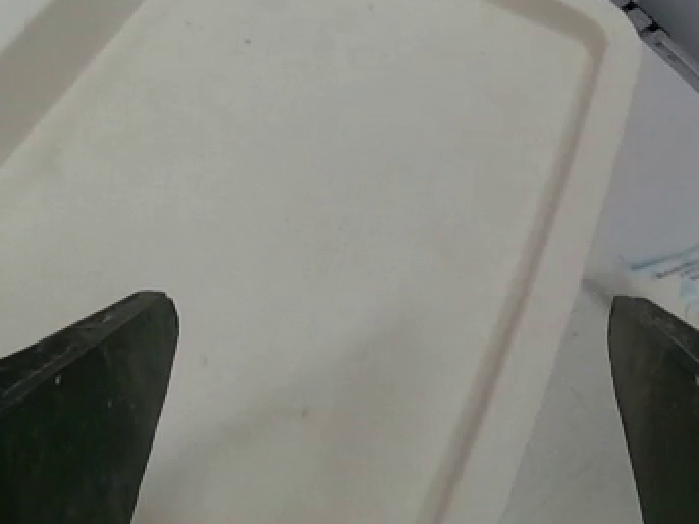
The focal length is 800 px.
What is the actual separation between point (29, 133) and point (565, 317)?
0.176 m

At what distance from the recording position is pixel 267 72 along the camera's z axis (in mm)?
279

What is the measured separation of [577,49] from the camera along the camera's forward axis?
302 millimetres

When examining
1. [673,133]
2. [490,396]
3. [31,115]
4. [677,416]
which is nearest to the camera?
[677,416]

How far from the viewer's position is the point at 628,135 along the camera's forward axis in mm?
594

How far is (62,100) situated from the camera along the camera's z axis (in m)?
0.263

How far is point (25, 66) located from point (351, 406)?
0.459ft

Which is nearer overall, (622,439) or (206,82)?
(206,82)

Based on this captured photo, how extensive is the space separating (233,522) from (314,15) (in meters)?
0.178

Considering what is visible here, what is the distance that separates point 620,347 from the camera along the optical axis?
14.2 centimetres

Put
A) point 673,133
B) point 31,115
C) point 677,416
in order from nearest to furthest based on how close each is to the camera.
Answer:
point 677,416, point 31,115, point 673,133

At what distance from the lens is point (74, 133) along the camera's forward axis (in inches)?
10.19

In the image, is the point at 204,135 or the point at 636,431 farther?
the point at 204,135

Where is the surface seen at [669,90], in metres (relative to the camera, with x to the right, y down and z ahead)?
(0.259, -0.138, 0.621)

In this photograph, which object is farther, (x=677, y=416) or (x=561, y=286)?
(x=561, y=286)

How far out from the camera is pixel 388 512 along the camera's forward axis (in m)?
0.219

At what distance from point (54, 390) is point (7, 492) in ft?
0.048

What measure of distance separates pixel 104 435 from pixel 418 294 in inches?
5.52

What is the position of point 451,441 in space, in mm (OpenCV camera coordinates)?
(29, 51, 227)

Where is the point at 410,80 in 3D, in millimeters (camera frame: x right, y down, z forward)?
(22, -66, 287)

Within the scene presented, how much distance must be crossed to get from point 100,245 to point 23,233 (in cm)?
2.2

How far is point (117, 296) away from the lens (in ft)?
0.781

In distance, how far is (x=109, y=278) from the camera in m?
0.240
